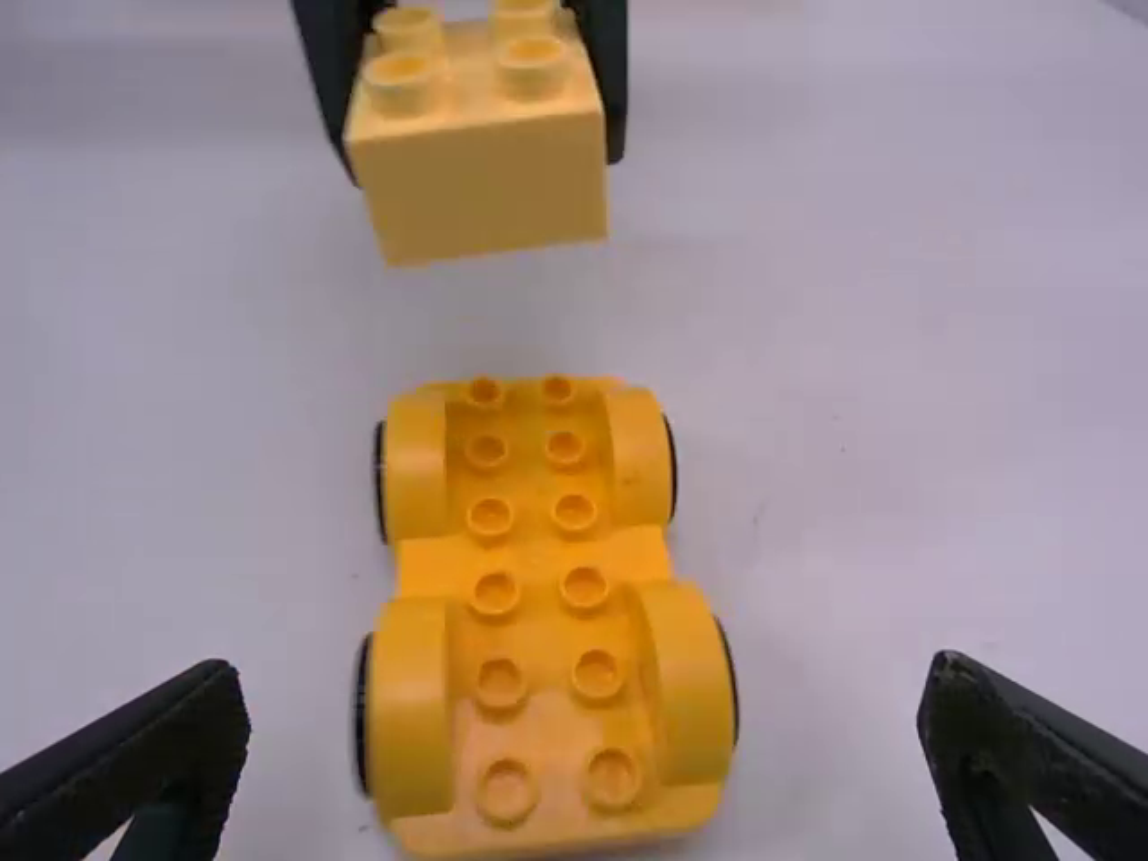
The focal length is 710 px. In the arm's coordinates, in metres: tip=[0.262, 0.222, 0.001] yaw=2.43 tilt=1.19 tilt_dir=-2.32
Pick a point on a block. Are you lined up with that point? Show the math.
Block: pixel (490, 187)
Where the gripper would land, going straight down: (570, 747)
Offset right in the image ~ -0.015 m
Offset up in the image ~ 0.048 m
Image right, in the arm's axes = (cos(yaw), sin(yaw)) = (cos(2.43), sin(2.43)) = (-0.757, 0.653)
Image up, in the arm's axes = (-sin(yaw), cos(yaw)) = (-0.653, -0.757)
Move = offset right * image right + offset up * image up = -0.015 * (-0.757, 0.653) + 0.048 * (-0.653, -0.757) = (-0.020, -0.046) m
Goal = tip + move = (0.262, 0.222) + (-0.020, -0.046) = (0.242, 0.176) m
Length of the move = sqrt((-0.020)**2 + (-0.046)**2) = 0.050 m
Lined up (within 0.02 m)? 0.050 >= 0.02, so no
